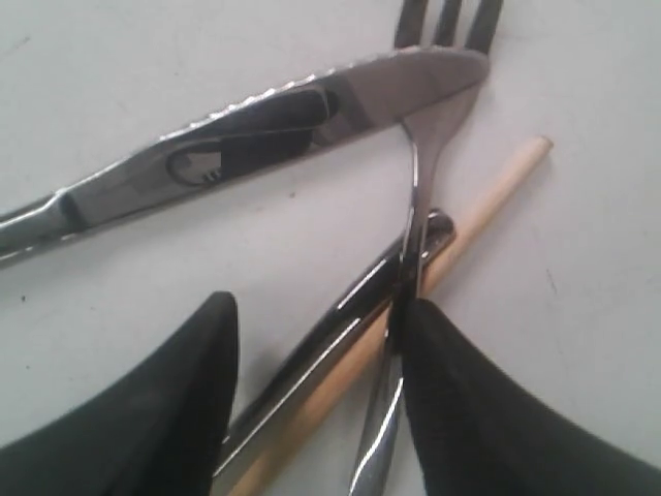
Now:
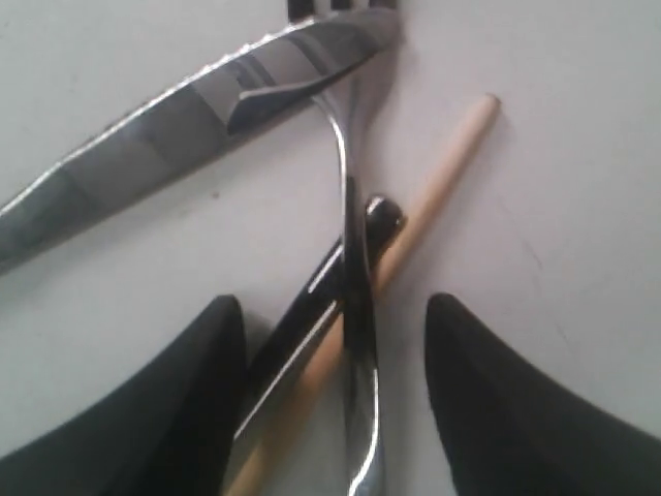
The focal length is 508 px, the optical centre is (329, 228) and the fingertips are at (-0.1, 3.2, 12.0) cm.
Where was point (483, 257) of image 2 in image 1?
[510, 276]
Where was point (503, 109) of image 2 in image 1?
[553, 150]
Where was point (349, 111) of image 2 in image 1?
[428, 134]
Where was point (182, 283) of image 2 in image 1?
[246, 274]
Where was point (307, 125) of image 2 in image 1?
[388, 142]
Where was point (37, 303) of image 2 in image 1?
[99, 276]
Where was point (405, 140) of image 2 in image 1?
[467, 166]
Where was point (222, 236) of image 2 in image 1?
[289, 233]
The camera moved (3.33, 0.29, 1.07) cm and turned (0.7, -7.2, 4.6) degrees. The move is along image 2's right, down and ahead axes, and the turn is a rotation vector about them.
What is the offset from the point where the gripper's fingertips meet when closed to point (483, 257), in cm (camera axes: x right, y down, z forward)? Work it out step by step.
Match in image 1: (510, 276)
Lens distortion: small
Corrected for the turn = (510, 276) rotated by (-0.7, 7.2, -4.6) degrees = (590, 267)
Parallax in x = 590 - 483 = 107 px
Pixels from centre = 590 - 329 = 261 px
Depth = (focal length * move right - pixels from centre * move ahead) / parallax = (508 * 3.33 - 261 * 1.07) / 107 = (1691.64 - 279.27) / 107 = 1412.37 / 107 = 13.2 cm
Right of the camera = (x - centre x) * depth / focal length = (483 - 329) * 13.2 / 508 = 4.0 cm
Down from the camera = (y - centre y) * depth / focal length = (257 - 228) * 13.2 / 508 = 0.8 cm
From the fingertips = (right, down, depth) - fingertips = (4.0, 0.8, 13.2) - (-0.1, 3.2, 12.0) = (4.1, -2.4, 1.2) cm
Between the fingers? no
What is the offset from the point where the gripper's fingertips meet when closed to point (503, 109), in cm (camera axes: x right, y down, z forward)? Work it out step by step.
Match in image 1: (553, 150)
Lens distortion: small
Corrected for the turn = (553, 150) rotated by (-0.7, 7.2, -4.6) degrees = (626, 130)
Parallax in x = 626 - 503 = 123 px
Pixels from centre = 626 - 329 = 297 px
Depth = (focal length * move right - pixels from centre * move ahead) / parallax = (508 * 3.33 - 297 * 1.07) / 123 = (1691.64 - 317.79) / 123 = 1373.85 / 123 = 11.2 cm
Right of the camera = (x - centre x) * depth / focal length = (503 - 329) * 11.2 / 508 = 3.8 cm
Down from the camera = (y - centre y) * depth / focal length = (109 - 228) * 11.2 / 508 = -2.6 cm
From the fingertips = (right, down, depth) - fingertips = (3.8, -2.6, 11.2) - (-0.1, 3.2, 12.0) = (3.9, -5.8, -0.8) cm
Between the fingers? no
